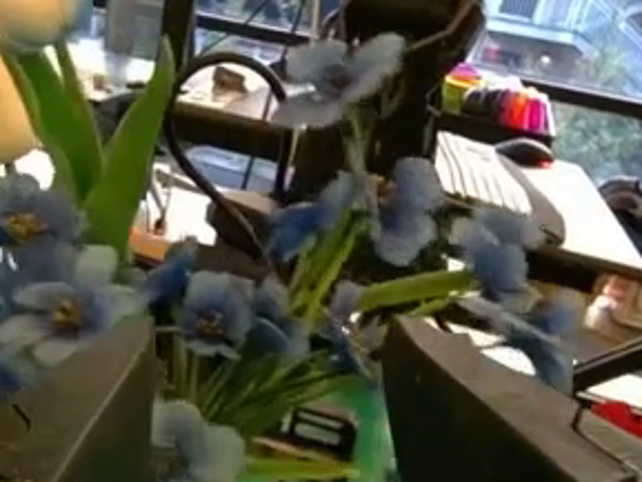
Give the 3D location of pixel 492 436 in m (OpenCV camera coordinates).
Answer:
(0.017, 0.020, 0.080)

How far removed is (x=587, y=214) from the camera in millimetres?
1289

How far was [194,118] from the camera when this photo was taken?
1102mm

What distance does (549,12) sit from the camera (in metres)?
3.474

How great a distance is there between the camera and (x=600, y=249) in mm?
1114

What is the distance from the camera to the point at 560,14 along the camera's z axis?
346.5 cm

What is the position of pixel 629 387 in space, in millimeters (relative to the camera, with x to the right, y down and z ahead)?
(320, 154, 820)

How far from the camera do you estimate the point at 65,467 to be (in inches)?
2.53

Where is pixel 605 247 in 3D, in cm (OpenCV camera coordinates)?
(40.9, 0.9, 113.1)

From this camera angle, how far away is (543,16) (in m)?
3.479

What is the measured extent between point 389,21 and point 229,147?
2.061ft

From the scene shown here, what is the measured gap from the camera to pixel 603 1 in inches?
135.13

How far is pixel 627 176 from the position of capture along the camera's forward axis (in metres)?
3.662
